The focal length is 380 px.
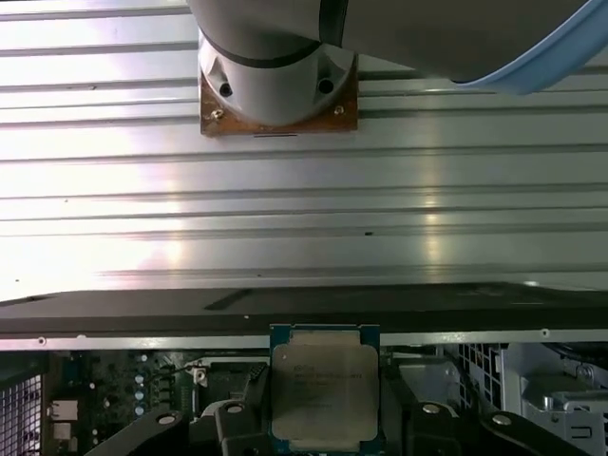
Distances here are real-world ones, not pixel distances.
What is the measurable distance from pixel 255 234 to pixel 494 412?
29.4 cm

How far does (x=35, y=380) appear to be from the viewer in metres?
0.312

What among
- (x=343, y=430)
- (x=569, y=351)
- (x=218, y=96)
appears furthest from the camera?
(x=218, y=96)

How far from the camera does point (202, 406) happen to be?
1.140 ft

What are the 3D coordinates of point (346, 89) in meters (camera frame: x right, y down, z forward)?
(0.044, -0.140, 0.372)

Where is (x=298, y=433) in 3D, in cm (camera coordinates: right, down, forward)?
(-0.1, 8.0, 14.9)

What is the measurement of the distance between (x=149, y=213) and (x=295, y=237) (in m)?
0.152

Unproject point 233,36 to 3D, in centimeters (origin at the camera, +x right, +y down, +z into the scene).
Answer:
(-4.6, -13.0, 25.0)

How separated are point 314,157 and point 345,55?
98 millimetres

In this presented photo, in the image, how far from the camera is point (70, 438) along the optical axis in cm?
33.3

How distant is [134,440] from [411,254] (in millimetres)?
318

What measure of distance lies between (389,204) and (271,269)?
5.30 inches

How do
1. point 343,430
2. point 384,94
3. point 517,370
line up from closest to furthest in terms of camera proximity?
point 343,430, point 517,370, point 384,94

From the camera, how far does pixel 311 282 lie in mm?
375

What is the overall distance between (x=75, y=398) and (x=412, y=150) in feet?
1.280

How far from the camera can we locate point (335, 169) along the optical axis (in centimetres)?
38.0

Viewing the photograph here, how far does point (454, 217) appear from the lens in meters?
0.373

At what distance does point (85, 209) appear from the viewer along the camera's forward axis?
387mm

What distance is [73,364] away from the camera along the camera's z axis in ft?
1.152

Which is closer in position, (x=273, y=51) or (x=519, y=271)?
(x=273, y=51)

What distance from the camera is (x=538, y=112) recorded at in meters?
0.375

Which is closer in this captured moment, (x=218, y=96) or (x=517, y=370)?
(x=517, y=370)

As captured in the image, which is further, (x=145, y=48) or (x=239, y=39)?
(x=145, y=48)
